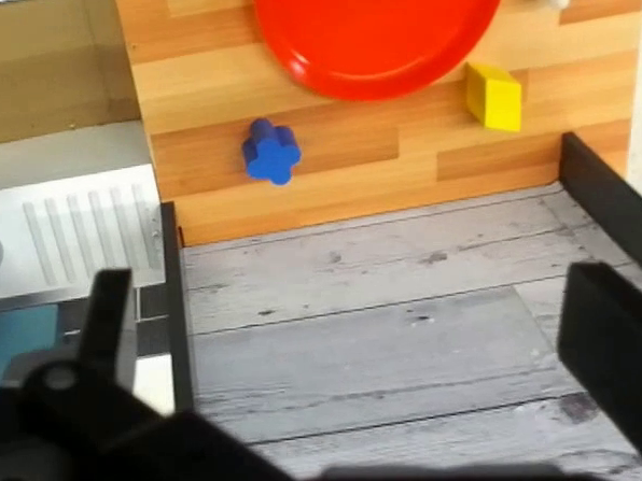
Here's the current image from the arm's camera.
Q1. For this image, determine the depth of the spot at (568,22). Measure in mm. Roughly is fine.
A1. 620

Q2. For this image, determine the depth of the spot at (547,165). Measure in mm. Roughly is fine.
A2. 682

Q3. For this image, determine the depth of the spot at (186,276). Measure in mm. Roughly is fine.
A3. 629

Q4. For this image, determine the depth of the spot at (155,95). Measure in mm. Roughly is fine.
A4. 588

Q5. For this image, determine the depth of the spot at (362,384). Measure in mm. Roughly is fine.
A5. 522

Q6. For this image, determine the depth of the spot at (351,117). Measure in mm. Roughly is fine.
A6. 627

